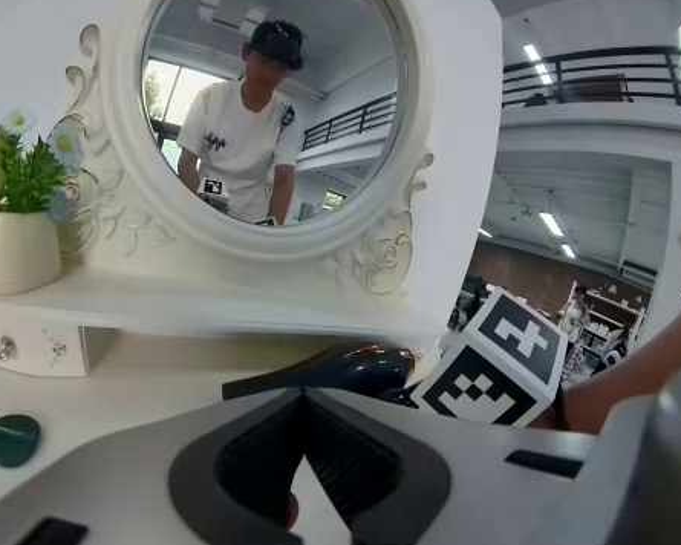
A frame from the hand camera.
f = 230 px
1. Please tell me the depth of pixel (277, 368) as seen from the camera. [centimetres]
31.0 centimetres
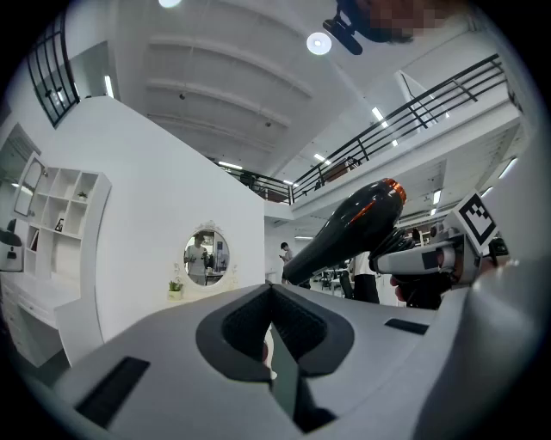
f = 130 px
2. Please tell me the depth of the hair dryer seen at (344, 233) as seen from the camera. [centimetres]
17.3 centimetres
